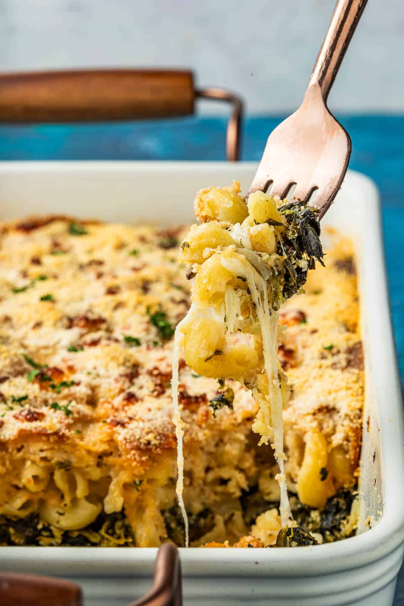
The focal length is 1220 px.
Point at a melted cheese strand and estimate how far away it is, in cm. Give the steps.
Location: (271, 371)
Edge pixels: (253, 268), (289, 520)
Size in the image = sqrt((289 - 253)**2 + (520 - 268)**2) = 255 px
Real size ~ 7.6 cm
Depth = focal length * real size / size in the image = 1220 * 7.6 / 255 = 36.4 cm
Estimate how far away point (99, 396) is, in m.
0.416
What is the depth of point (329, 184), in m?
0.376
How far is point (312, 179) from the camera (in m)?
0.382
